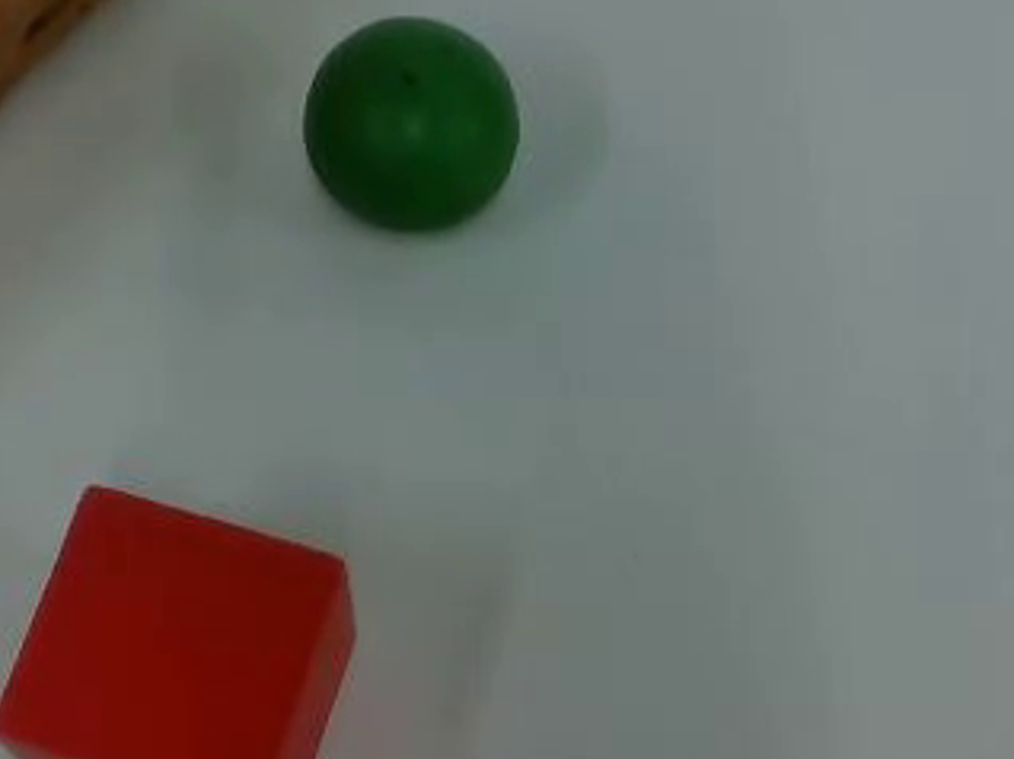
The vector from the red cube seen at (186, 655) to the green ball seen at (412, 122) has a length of 122 millimeters.
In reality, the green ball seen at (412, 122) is 44 millimeters wide.
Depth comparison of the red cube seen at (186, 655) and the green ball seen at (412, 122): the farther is the green ball.
